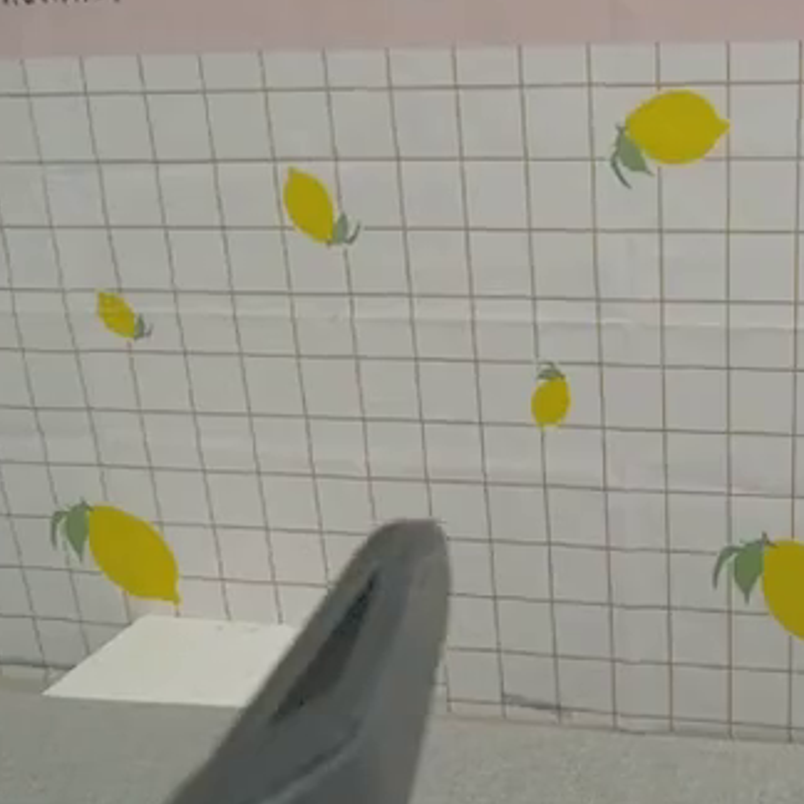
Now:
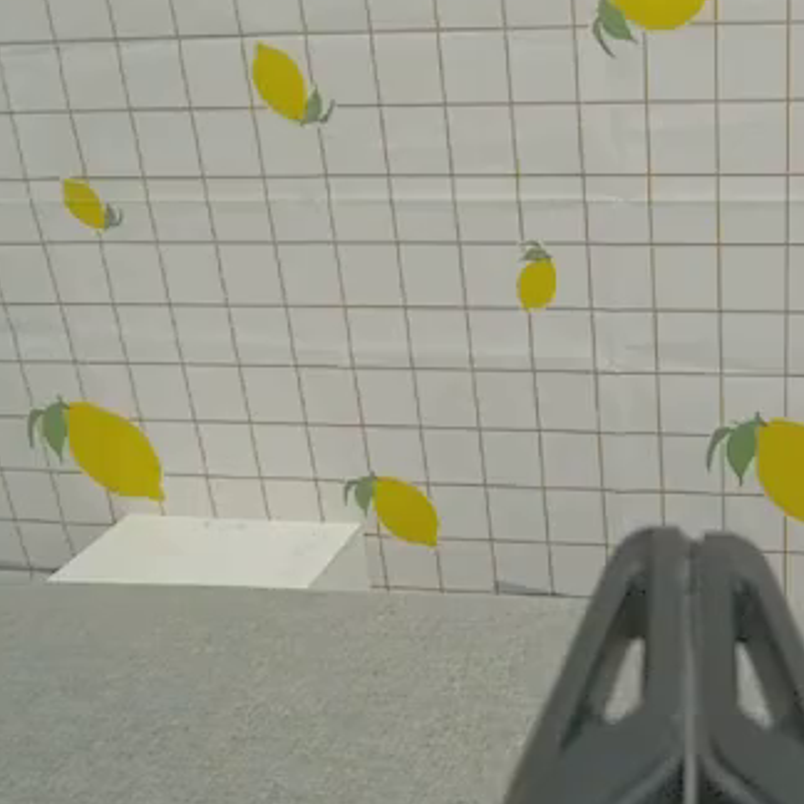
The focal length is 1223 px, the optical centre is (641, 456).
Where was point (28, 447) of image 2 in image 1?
[50, 547]
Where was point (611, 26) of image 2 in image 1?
[628, 159]
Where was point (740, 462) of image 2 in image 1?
[746, 581]
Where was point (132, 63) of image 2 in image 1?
[169, 183]
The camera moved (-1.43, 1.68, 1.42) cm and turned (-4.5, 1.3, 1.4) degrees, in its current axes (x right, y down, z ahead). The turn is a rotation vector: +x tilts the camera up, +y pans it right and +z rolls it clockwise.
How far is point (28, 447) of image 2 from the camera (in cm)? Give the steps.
In image 1: (50, 547)
Lens distortion: small
Without the rotation = (50, 547) rotated by (4.5, -1.3, -1.4) degrees = (19, 466)
Parallax in y = 466 - 447 = 19 px
Pixels from centre = 466 - 456 = 10 px
Depth = (focal length * move down - pixels from centre * move ahead) / parallax = (1223 * 1.68 - 10 * 1.42) / 19 = (2054.64 - 14.2) / 19 = 2040.44 / 19 = 107.4 cm
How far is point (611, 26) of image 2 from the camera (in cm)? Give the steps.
In image 1: (628, 159)
Lens distortion: small
Without the rotation = (628, 159) rotated by (4.5, -1.3, -1.4) degrees = (591, 56)
Parallax in y = 56 - 26 = 30 px
Pixels from centre = 56 - 456 = -400 px
Depth = (focal length * move down - pixels from centre * move ahead) / parallax = (1223 * 1.68 - (-400) * 1.42) / 30 = (2054.64 - (-568)) / 30 = 2622.64 / 30 = 87.4 cm
